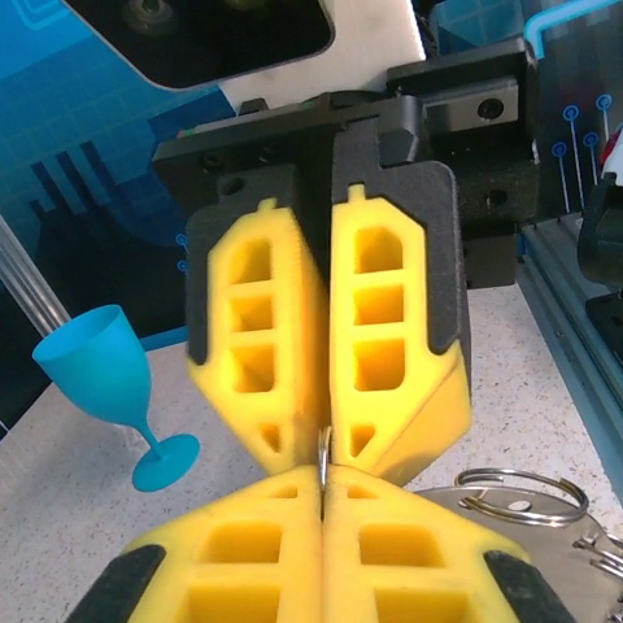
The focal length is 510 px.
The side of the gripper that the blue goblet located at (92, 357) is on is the left.
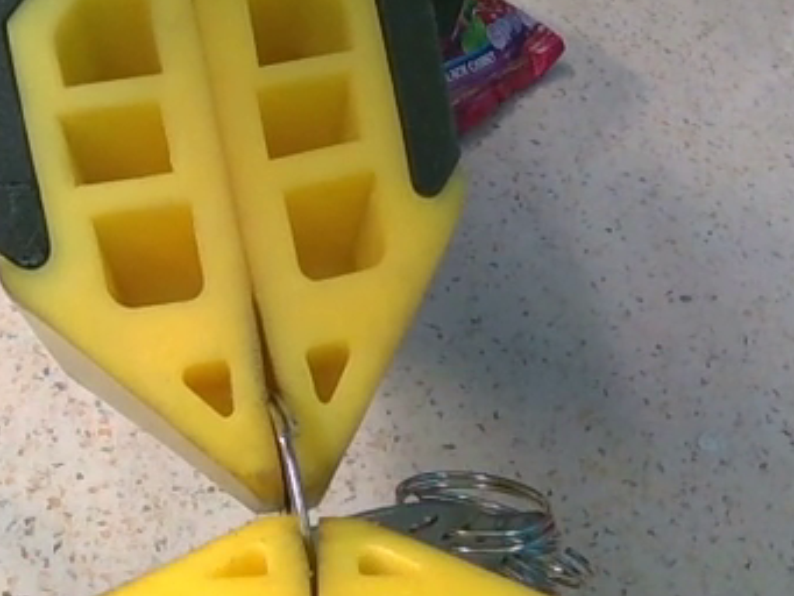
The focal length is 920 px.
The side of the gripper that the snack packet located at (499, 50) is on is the right.
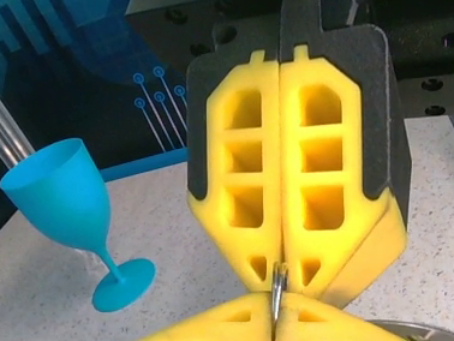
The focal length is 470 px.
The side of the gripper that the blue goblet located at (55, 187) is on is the left.
